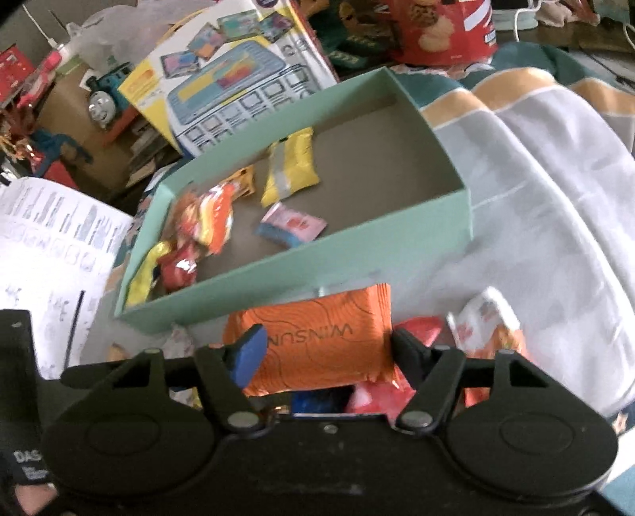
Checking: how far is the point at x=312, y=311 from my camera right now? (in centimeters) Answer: Estimated at 13.8 cm.
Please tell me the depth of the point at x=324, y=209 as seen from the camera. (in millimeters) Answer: 293 mm.
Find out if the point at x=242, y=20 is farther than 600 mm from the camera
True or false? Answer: False
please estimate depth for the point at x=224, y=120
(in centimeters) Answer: It's roughly 43.2 cm from the lens.
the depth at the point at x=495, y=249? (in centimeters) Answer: Depth: 19.9 cm.
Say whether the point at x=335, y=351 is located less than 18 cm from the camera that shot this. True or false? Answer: True
